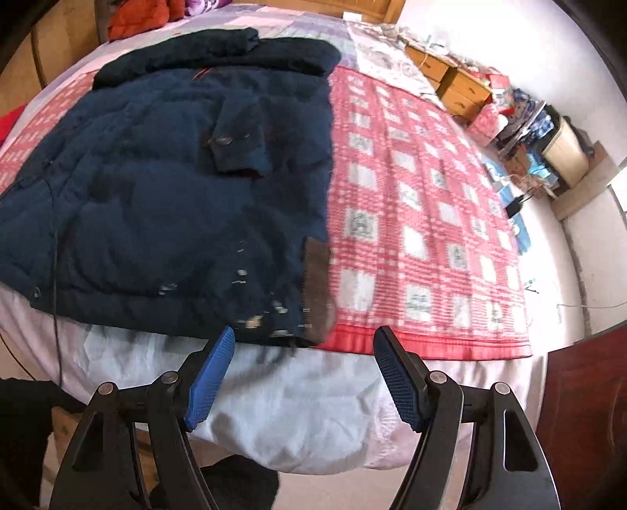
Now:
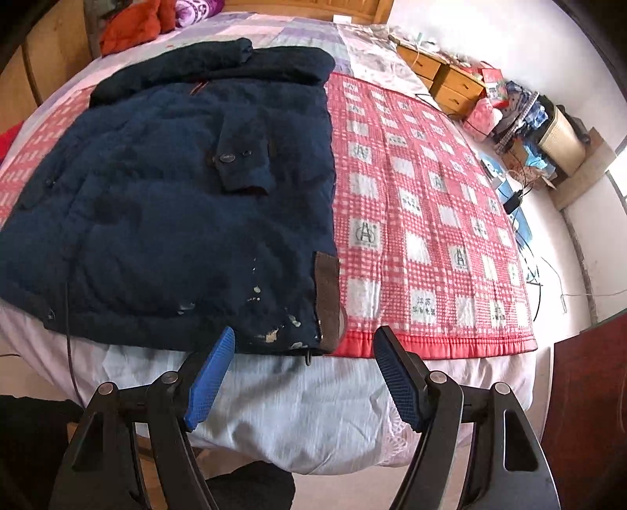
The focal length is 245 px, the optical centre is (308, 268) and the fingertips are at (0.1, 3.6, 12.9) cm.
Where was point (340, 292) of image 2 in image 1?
[330, 282]
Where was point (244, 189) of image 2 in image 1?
[239, 171]
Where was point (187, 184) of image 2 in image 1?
[182, 165]
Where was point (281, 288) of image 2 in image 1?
[269, 273]
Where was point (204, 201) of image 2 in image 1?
[198, 182]
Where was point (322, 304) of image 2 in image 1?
[310, 292]
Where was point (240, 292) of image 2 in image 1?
[226, 275]
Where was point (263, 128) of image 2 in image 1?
[263, 114]
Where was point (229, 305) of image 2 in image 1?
[214, 288]
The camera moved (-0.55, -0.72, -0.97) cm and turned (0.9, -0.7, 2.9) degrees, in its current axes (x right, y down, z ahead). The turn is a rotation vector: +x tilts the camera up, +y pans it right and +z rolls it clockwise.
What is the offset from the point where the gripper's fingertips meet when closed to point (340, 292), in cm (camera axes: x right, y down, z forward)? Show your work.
Same point in image 1: (330, 282)
Lens distortion: small
Corrected for the turn = (330, 282) rotated by (-0.9, 0.7, -2.9) degrees = (334, 285)
Shift in y = 285 - 292 = -7 px, too small to triangulate
Depth ≈ 19.9 cm
Right of the camera = (x - centre x) * depth / focal length = (340 - 308) * 19.9 / 245 = 2.6 cm
Down from the camera = (y - centre y) * depth / focal length = (292 - 268) * 19.9 / 245 = 1.9 cm
From the fingertips = (right, down, depth) - fingertips = (2.6, 1.9, 19.9) - (0.1, 3.6, 12.9) = (2.5, -1.7, 7.0) cm
Would the fingertips close on that exact spot? no
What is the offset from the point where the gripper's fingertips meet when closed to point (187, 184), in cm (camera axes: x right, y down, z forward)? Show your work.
Same point in image 1: (182, 165)
Lens distortion: too large to triangulate
Depth ≈ 22.5 cm
Right of the camera ≈ -12.7 cm
Down from the camera ≈ -8.8 cm
From the fingertips = (right, down, depth) - fingertips = (-12.7, -8.8, 22.5) - (0.1, 3.6, 12.9) = (-12.8, -12.4, 9.6) cm
Would the fingertips close on that exact spot? no
